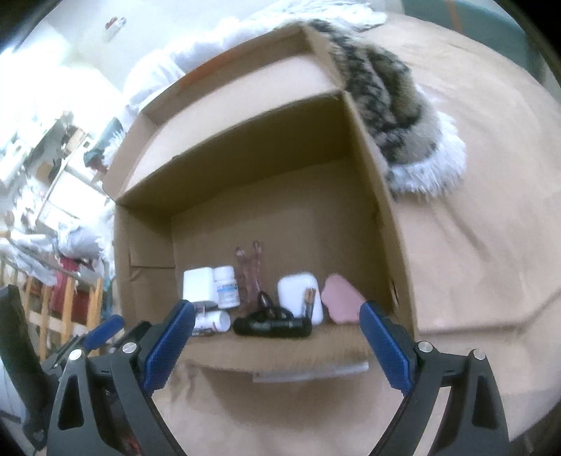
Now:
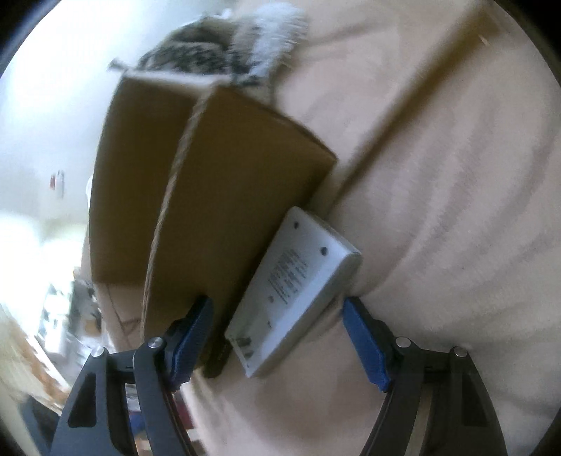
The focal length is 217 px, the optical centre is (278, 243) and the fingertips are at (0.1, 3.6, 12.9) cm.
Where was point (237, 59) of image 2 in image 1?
[396, 147]
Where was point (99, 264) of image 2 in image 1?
[134, 191]
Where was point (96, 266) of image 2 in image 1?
[130, 192]
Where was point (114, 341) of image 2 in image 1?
[118, 282]
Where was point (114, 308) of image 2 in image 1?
[128, 247]
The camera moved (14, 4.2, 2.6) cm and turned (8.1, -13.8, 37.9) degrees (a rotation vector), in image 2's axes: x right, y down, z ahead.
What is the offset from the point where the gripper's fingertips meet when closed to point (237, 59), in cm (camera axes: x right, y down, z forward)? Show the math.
In image 1: (396, 147)
Lens distortion: too large to triangulate
Depth by eye ≈ 17.3 cm
Right of the camera ≈ -4.7 cm
Down from the camera ≈ -20.4 cm
From the fingertips = (right, down, depth) − fingertips = (-4.7, -20.4, 17.3) − (0.1, 3.6, 12.9) = (-4.8, -24.0, 4.4) cm
Would the fingertips close on that exact spot? no
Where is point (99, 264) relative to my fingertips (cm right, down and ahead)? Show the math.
In image 1: (134, 191)
Lens distortion: too large to triangulate
Depth by eye ≈ 22.0 cm
Right of the camera ≈ -24.7 cm
Down from the camera ≈ 2.9 cm
From the fingertips = (right, down, depth) − fingertips = (-24.7, 2.9, 22.0) − (0.1, 3.6, 12.9) = (-24.8, -0.7, 9.1) cm
Would the fingertips close on that exact spot? no
